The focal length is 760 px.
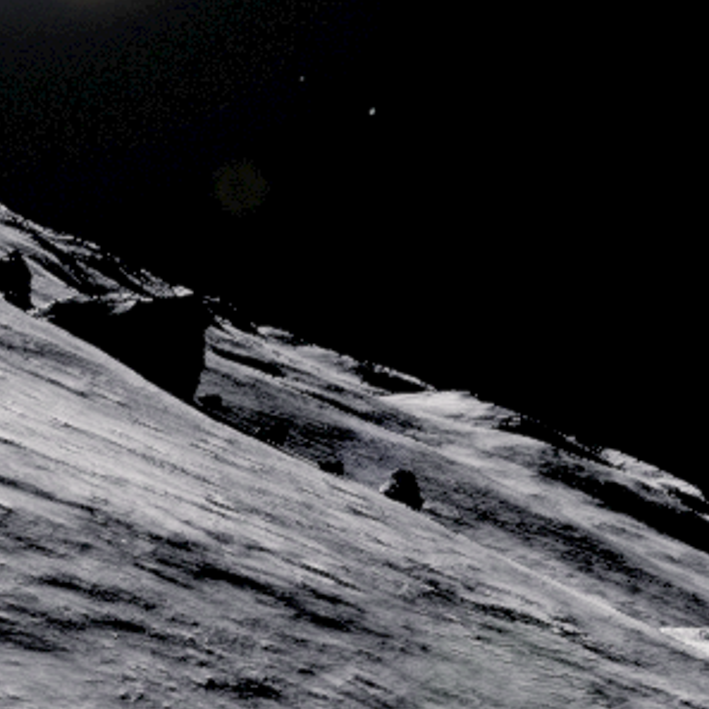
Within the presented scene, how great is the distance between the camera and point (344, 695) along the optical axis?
11.6m

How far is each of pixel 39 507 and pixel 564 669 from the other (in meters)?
12.7

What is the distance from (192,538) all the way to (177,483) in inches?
162

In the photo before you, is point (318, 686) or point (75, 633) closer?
point (75, 633)

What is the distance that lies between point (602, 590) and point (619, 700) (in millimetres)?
55290

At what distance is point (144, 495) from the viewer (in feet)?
56.1

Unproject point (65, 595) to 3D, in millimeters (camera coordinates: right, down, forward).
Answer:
(-3989, 3289, 10438)

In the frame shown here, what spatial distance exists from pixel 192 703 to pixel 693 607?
281ft

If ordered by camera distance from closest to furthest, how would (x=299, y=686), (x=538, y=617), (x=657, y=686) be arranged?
(x=299, y=686) < (x=657, y=686) < (x=538, y=617)

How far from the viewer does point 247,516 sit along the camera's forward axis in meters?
19.4

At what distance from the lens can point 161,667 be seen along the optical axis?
9.78 metres

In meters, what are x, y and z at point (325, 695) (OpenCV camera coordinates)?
(-0.46, 4.86, 11.30)

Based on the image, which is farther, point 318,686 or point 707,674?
point 707,674

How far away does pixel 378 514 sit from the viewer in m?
28.1

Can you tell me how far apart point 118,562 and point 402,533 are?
15.2 meters

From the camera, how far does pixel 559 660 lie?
64.2ft

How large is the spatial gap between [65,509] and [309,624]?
15.9 ft

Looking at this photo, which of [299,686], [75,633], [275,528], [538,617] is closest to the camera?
[75,633]

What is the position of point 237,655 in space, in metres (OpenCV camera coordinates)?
(-1.73, 4.30, 11.22)

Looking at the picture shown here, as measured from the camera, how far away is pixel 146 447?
72.4ft

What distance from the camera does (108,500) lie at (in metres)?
15.6

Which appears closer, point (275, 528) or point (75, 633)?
point (75, 633)

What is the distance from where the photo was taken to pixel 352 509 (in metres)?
26.7
